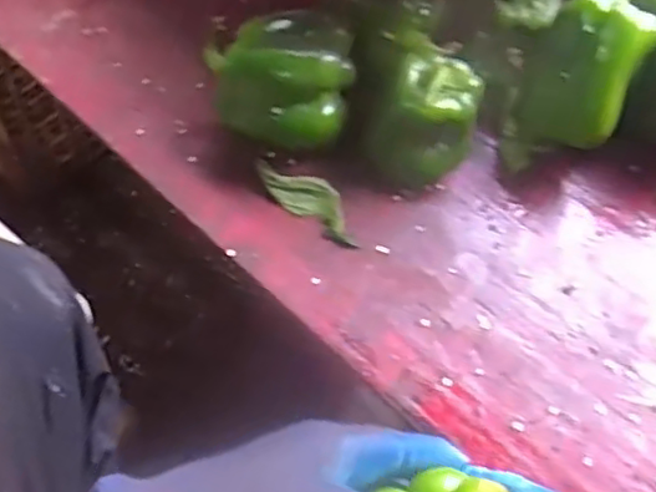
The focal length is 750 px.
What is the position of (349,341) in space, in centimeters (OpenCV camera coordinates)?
(1.3, 6.0, 47.5)

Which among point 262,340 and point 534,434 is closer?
point 534,434

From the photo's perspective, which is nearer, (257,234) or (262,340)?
(257,234)

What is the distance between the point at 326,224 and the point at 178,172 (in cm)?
11.3

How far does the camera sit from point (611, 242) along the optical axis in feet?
1.73

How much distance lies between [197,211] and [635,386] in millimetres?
299

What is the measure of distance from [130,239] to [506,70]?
0.51 metres

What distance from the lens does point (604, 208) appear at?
542 millimetres

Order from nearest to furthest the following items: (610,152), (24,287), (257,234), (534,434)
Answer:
(24,287), (534,434), (257,234), (610,152)

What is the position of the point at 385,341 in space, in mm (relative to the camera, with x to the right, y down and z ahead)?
(36, 60, 477)

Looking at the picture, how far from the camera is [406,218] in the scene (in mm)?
527

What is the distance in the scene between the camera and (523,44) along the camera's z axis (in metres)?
0.56

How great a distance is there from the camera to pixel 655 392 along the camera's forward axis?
1.559 ft

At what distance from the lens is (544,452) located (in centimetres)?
45.0

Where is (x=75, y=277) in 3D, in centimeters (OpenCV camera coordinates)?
(-30.0, 3.7, 86.9)

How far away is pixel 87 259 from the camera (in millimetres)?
879

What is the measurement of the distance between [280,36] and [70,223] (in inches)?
19.38

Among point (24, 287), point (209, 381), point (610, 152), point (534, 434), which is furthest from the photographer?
point (209, 381)

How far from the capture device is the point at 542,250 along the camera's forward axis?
51.9cm

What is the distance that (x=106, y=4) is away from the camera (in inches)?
24.16

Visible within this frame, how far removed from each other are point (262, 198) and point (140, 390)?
39.9cm

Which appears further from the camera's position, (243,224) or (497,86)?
(497,86)

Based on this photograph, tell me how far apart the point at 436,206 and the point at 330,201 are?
2.95 inches
